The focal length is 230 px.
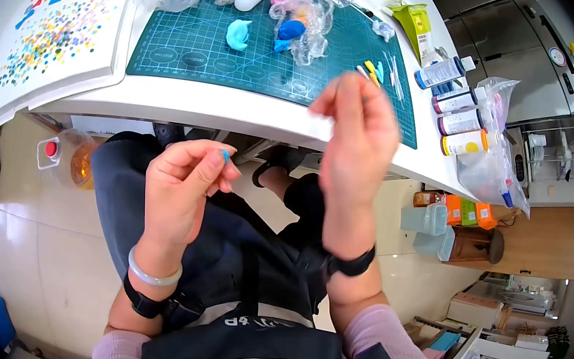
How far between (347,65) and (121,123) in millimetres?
791

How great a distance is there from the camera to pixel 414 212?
1.453 metres

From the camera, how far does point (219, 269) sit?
0.353m

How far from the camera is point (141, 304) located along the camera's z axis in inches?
7.64

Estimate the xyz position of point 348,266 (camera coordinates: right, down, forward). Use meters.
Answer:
(0.074, 0.102, 0.247)

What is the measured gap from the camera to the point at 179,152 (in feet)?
0.582

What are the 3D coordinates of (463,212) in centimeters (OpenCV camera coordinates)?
(144.1, 23.4, 139.6)

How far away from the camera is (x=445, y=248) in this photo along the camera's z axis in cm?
148.4

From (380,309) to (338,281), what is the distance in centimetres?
7.3

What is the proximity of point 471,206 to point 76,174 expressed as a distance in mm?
2466

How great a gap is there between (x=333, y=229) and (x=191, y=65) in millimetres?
228

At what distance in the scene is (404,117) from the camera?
35.2 centimetres

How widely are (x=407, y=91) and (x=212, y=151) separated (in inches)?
15.15

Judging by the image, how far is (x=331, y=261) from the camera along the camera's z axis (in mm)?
249

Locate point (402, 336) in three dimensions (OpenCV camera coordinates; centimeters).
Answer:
(14.6, 18.7, 19.9)

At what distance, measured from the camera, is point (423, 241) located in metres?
1.735

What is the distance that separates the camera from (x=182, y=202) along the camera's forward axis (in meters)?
0.168
